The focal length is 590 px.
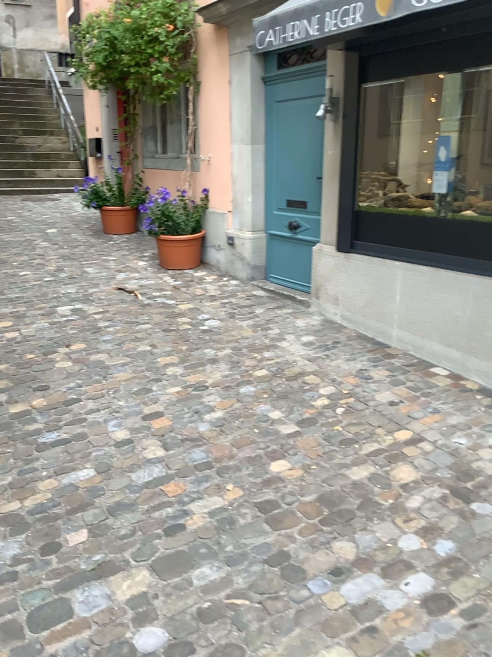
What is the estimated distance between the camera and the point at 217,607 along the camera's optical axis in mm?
1935

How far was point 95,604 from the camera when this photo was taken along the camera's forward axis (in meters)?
1.95

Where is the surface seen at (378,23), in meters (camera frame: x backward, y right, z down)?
(-2.96, 0.67, -1.54)

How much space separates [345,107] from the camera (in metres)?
4.20

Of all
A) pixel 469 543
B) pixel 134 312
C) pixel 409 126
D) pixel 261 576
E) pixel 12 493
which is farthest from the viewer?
pixel 134 312

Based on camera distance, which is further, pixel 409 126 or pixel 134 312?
pixel 134 312

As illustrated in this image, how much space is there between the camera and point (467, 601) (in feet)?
6.45

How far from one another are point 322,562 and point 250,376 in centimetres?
158

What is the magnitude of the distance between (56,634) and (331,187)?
3513 mm

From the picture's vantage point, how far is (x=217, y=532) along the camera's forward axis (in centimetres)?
229

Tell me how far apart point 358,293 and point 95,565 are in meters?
2.83

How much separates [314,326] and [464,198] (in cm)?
137

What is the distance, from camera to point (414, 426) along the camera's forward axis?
304 cm

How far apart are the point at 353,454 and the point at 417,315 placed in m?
1.42

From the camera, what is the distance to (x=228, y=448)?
2.85 metres

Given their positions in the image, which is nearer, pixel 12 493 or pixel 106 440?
pixel 12 493

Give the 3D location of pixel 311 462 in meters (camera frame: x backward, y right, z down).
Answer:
(-2.74, 0.30, 0.62)

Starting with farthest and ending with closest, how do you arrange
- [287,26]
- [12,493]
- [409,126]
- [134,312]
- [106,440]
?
[134,312]
[409,126]
[287,26]
[106,440]
[12,493]

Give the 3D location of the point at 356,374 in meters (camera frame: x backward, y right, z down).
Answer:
(-3.64, 0.68, 0.28)

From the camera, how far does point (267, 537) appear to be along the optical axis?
2259 mm

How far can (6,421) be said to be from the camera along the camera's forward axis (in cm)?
306

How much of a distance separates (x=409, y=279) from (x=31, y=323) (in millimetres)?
2746

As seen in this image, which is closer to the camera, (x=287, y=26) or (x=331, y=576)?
(x=331, y=576)
